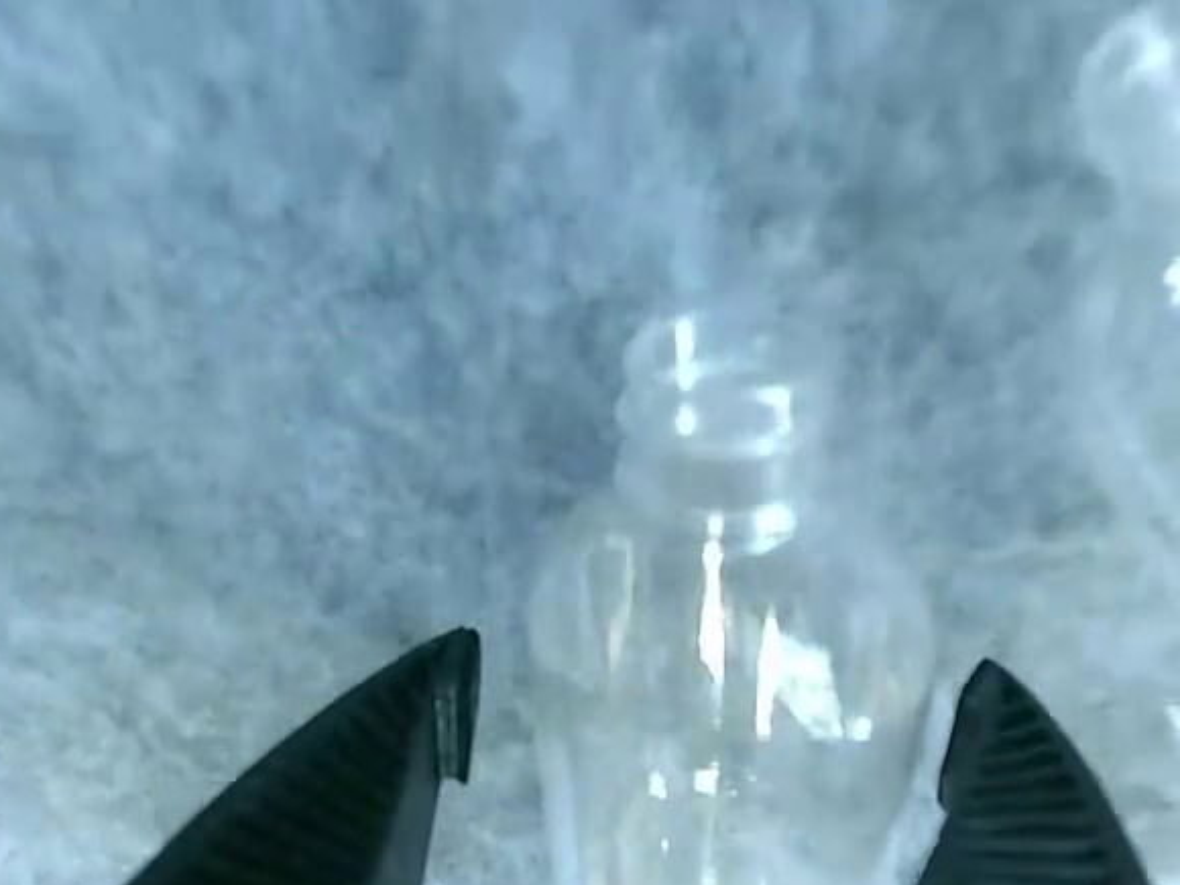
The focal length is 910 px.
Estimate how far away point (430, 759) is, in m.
0.109
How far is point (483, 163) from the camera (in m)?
0.092
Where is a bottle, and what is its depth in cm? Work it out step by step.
Location: (735, 662)
Opposite edges: (532, 639), (930, 639)
Span in pixels = 930 - 532 = 398 px
Real span ~ 5.2 cm
Distance = focal length * real span / span in pixels = 910 * 5.2 / 398 = 11.9 cm
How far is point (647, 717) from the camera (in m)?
0.125
